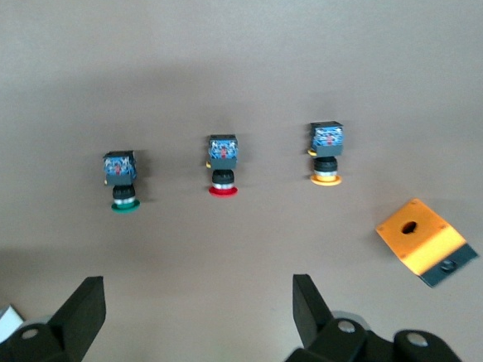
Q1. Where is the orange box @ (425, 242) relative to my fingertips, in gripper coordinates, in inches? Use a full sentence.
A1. The fingertips will meet the orange box @ (425, 242) after a gripper-frame move of 10.4 inches right, 2.4 inches down and 8.6 inches forward.

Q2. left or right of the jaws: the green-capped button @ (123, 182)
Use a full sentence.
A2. To reach the green-capped button @ (123, 182), the hand has to go left.

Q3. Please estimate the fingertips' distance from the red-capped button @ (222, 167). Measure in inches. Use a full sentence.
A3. Distance from the claw tips to the red-capped button @ (222, 167) is estimated at 9.7 inches.

